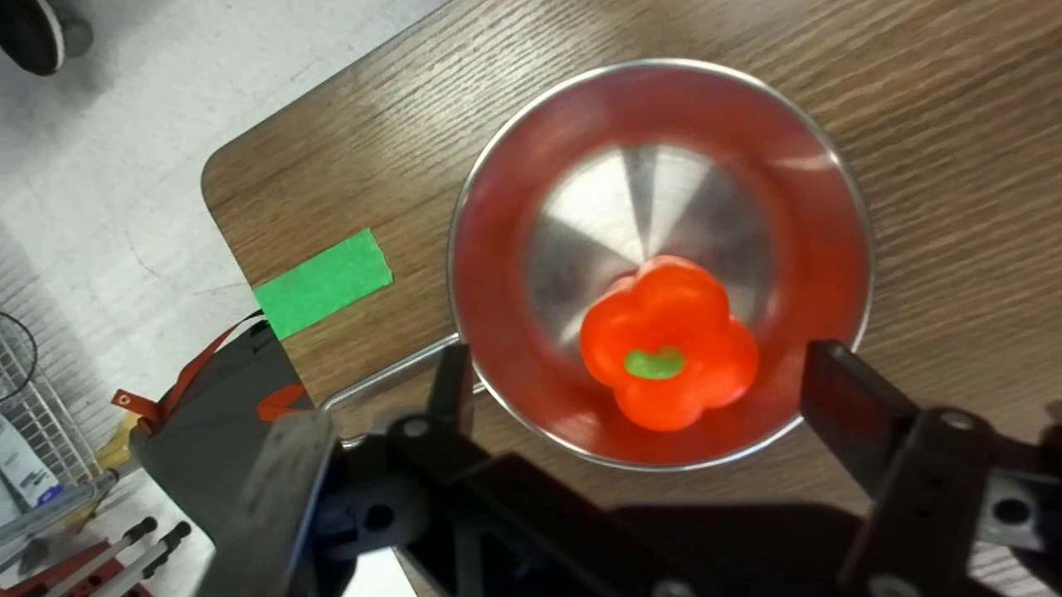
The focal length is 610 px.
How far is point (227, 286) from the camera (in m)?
1.079
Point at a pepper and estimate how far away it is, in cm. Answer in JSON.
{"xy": [694, 331], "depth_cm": 19.6}
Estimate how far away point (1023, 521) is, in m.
0.113
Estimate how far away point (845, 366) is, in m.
0.142
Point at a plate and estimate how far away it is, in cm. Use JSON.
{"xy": [581, 208], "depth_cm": 24.0}
